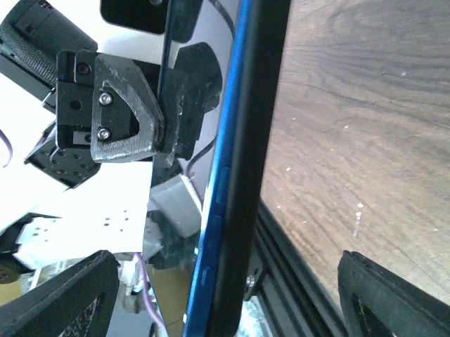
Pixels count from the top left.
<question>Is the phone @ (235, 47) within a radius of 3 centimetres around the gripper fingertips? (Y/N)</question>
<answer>N</answer>
